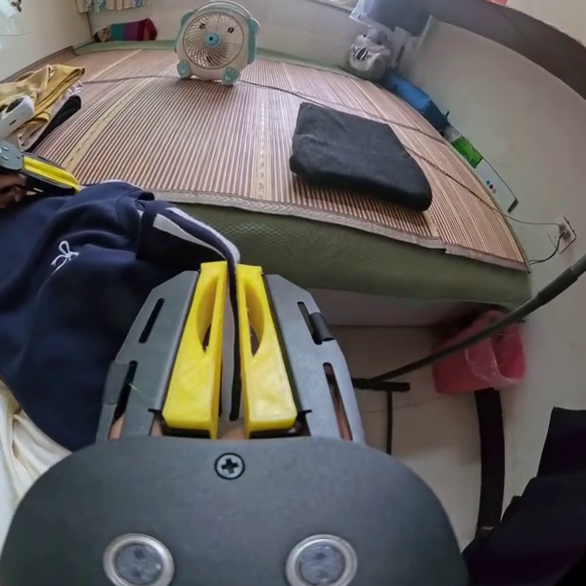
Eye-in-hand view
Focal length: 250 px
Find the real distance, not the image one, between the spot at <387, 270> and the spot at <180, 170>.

49 cm

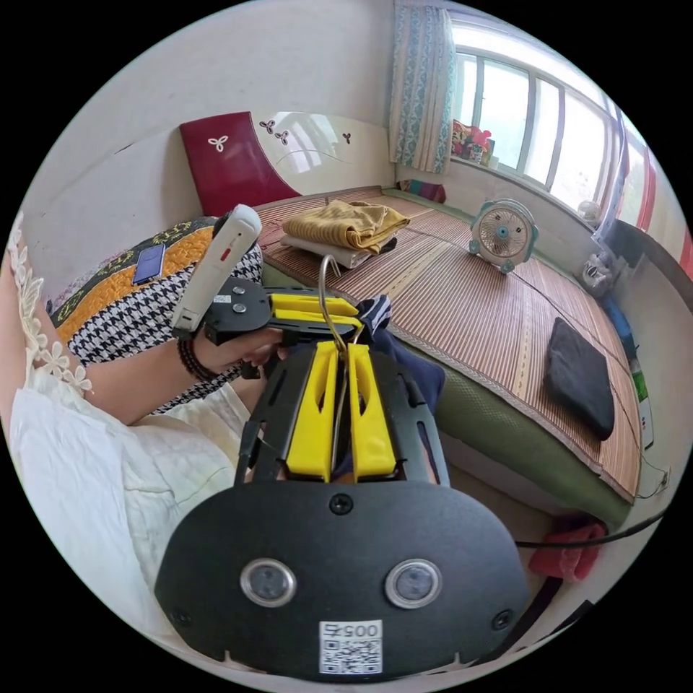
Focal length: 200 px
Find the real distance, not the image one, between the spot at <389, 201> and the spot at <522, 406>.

166 cm

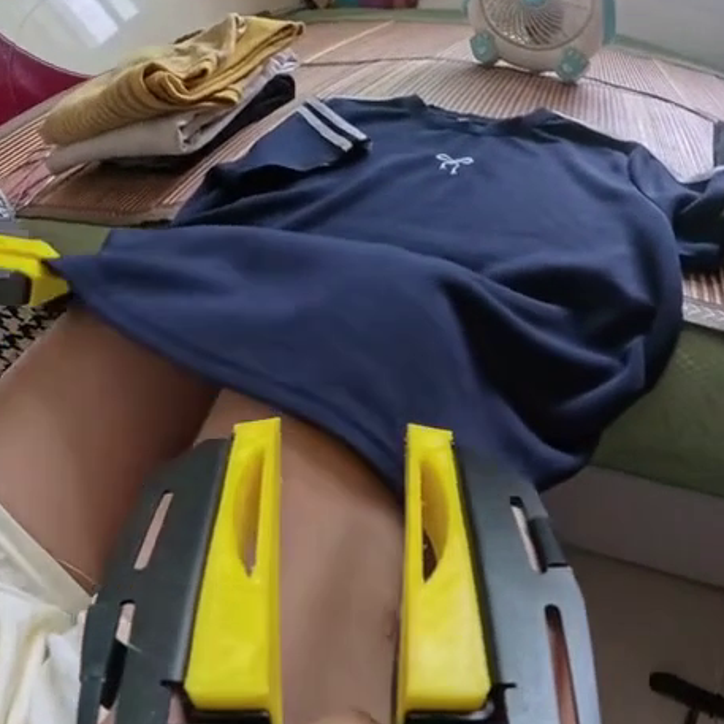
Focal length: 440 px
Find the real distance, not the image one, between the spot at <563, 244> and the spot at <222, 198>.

38 cm

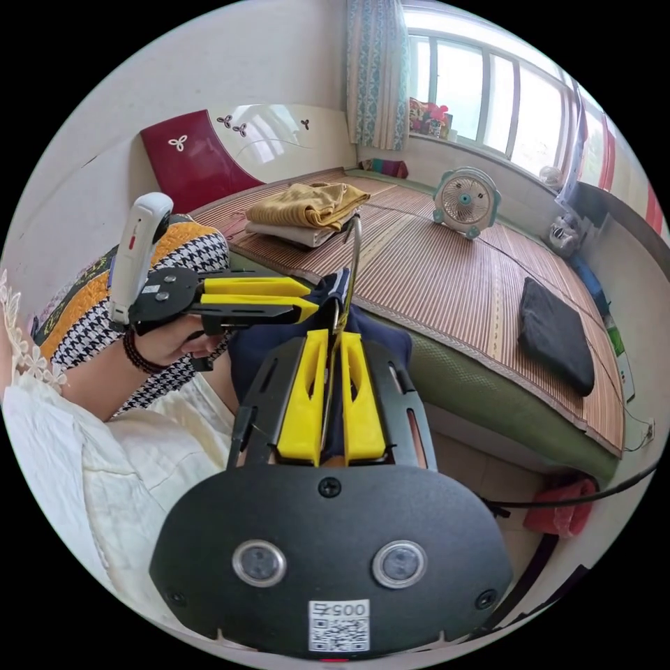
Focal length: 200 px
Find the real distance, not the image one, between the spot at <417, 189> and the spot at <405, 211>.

76 cm

